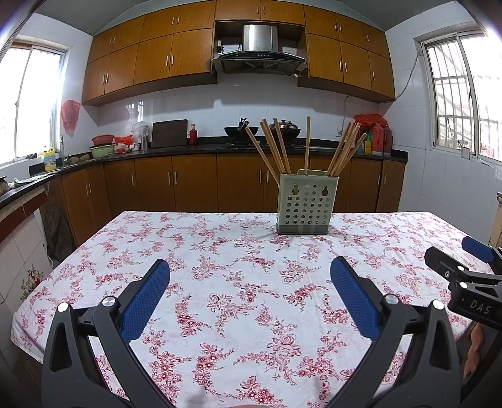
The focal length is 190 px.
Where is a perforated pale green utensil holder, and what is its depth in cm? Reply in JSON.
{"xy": [306, 197], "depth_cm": 41.1}
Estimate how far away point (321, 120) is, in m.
1.932
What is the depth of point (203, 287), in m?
0.270
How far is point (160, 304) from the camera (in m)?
0.225
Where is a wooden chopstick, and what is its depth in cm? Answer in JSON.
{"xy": [288, 169], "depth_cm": 39.1}
